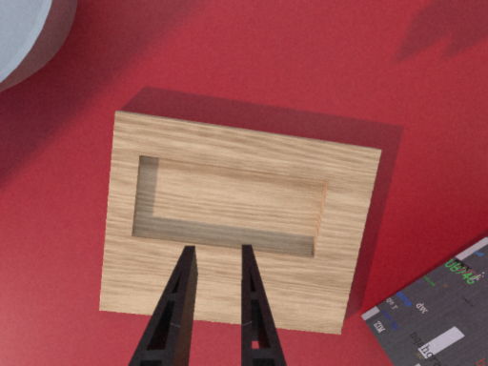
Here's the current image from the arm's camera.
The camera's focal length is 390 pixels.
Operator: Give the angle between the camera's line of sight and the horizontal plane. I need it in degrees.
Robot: Around 77 degrees
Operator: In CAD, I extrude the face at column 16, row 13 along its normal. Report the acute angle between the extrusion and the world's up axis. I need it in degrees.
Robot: Around 0 degrees
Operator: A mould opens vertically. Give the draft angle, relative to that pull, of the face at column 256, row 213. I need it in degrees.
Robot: Around 90 degrees
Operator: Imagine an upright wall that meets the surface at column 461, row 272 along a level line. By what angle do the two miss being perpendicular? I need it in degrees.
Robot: Around 90 degrees
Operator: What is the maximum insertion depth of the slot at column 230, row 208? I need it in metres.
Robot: Around 0.006 meters
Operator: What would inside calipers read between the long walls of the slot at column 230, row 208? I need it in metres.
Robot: Around 0.041 meters
